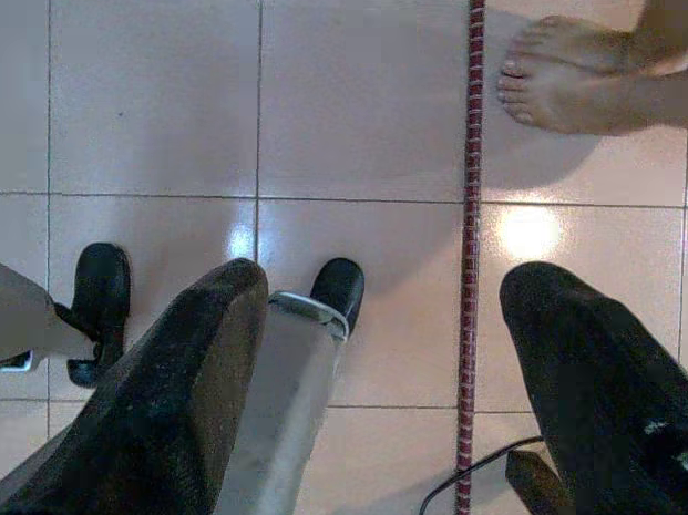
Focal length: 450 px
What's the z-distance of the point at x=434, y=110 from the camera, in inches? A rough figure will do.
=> It's about 25 in away.
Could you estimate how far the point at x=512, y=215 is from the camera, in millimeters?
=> I'd estimate 640 mm.
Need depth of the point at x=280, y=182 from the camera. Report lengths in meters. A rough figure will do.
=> The camera is 0.63 m from the point at x=280, y=182.
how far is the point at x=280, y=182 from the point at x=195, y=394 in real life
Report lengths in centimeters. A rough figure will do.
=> 59 cm
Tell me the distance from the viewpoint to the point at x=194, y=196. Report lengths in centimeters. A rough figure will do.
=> Its depth is about 63 cm.
